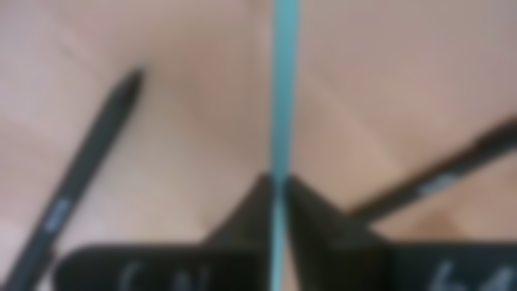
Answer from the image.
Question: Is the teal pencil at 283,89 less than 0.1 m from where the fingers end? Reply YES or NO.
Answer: YES

